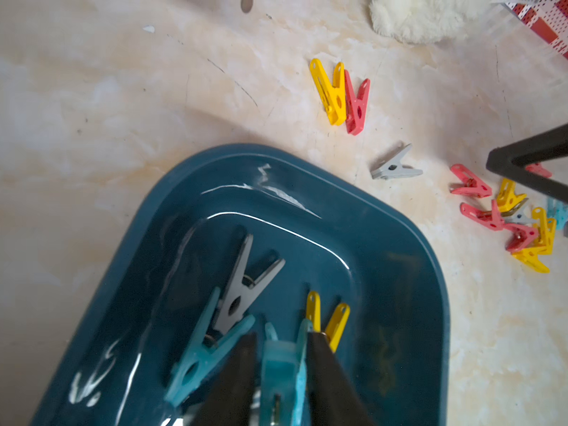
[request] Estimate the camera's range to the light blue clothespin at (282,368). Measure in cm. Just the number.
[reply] 8.2
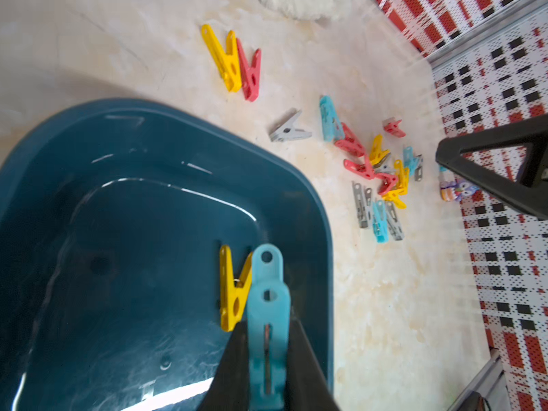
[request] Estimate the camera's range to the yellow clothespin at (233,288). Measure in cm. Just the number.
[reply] 16.6
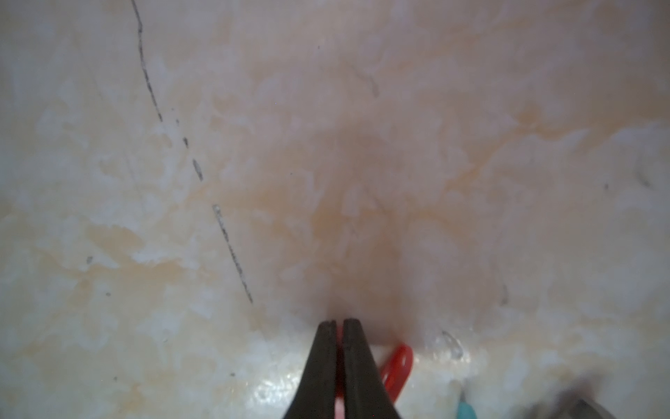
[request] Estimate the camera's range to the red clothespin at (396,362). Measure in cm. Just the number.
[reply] 9.6
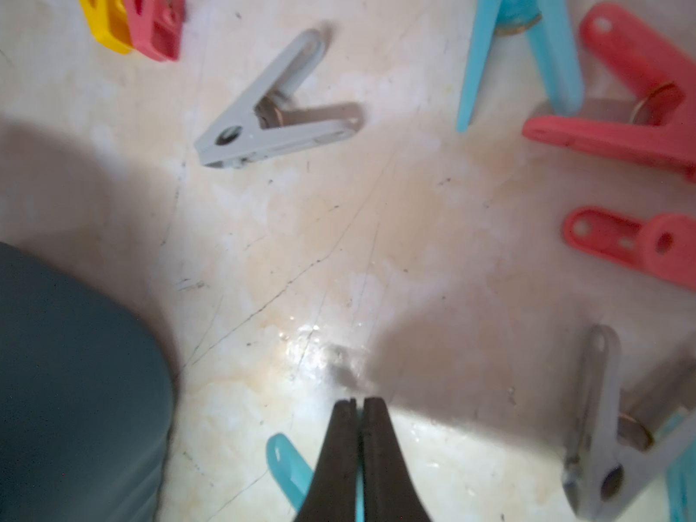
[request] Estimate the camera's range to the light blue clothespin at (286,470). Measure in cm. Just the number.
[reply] 12.7
